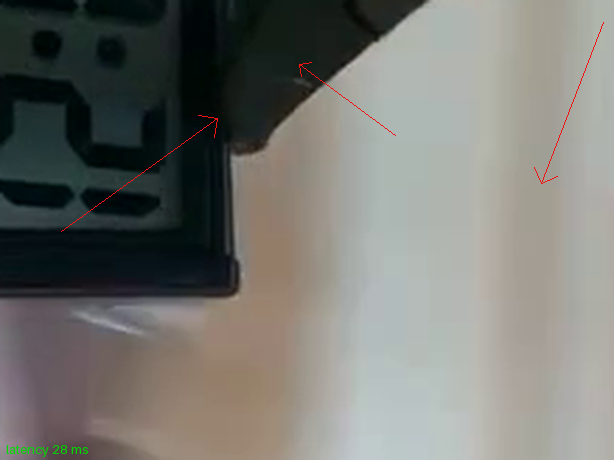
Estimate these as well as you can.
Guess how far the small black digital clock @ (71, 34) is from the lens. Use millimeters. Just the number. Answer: 92
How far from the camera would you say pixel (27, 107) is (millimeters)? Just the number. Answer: 90
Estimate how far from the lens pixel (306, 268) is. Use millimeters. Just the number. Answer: 179
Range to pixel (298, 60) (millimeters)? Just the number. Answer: 82
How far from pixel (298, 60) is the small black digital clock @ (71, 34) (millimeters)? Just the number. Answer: 26
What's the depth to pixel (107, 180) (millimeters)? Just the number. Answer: 92
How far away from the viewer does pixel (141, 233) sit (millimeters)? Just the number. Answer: 93
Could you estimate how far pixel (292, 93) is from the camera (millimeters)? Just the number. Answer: 91
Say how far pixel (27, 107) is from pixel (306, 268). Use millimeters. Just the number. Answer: 95
